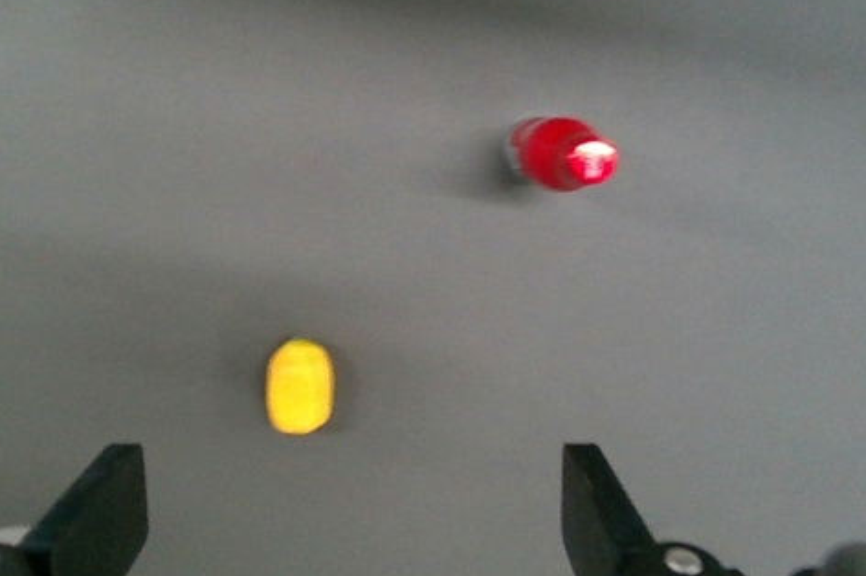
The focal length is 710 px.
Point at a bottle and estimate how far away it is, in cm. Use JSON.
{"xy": [558, 153], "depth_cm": 42.7}
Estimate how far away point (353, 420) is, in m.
0.62
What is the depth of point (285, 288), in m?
0.60
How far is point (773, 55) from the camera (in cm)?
57.8
